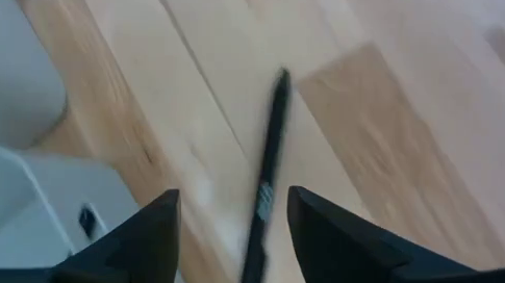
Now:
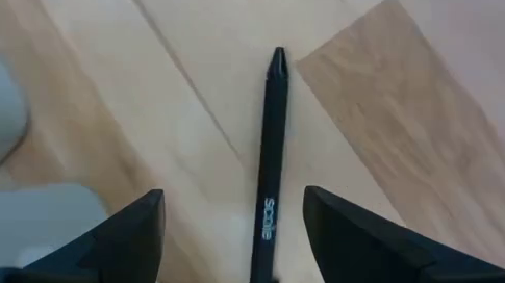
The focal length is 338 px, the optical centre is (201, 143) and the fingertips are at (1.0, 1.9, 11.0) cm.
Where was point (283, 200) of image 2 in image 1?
[278, 187]
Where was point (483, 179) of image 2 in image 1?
[428, 181]
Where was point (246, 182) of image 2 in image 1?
[247, 171]
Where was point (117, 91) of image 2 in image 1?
[147, 88]
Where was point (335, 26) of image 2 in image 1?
[327, 56]
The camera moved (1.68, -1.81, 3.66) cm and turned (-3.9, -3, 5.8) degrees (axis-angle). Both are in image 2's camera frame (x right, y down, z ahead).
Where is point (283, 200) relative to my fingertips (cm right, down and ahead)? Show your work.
In image 1: (278, 187)
Lens distortion: small
Corrected for the turn = (278, 187) rotated by (3.9, 3, -5.8) degrees = (299, 155)
Shift in y = 155 - 200 = -45 px
Pixels from centre = 155 - 143 = 12 px
Depth = (focal length × move down - pixels from centre × move ahead) / shift = (338 × (-1.81) - 12 × 3.66) / (-45) = (-611.78 - 43.92) / (-45) = -655.7 / (-45) = 14.6 cm
Right of the camera = (x - centre x) × depth / focal length = (283 - 201) × 14.6 / 338 = 3.5 cm
Down from the camera = (y - centre y) × depth / focal length = (200 - 143) × 14.6 / 338 = 2.5 cm
From the fingertips = (right, down, depth) - fingertips = (3.5, 2.5, 14.6) - (1.0, 1.9, 11.0) = (2.5, 0.6, 3.6) cm
Would closing now pinch that exact spot? no
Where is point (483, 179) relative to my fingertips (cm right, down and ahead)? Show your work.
In image 1: (428, 181)
Lens distortion: small
Corrected for the turn = (428, 181) rotated by (3.9, 3, -5.8) degrees = (455, 134)
Shift in y = 134 - 179 = -45 px
Pixels from centre = 134 - 143 = -9 px
Depth = (focal length × move down - pixels from centre × move ahead) / shift = (338 × (-1.81) - (-9) × 3.66) / (-45) = (-611.78 - (-32.94)) / (-45) = -578.84 / (-45) = 12.9 cm
Right of the camera = (x - centre x) × depth / focal length = (483 - 201) × 12.9 / 338 = 10.8 cm
Down from the camera = (y - centre y) × depth / focal length = (179 - 143) × 12.9 / 338 = 1.4 cm
From the fingertips = (right, down, depth) - fingertips = (10.8, 1.4, 12.9) - (1.0, 1.9, 11.0) = (9.8, -0.5, 1.9) cm
Would closing now pinch that exact spot? no
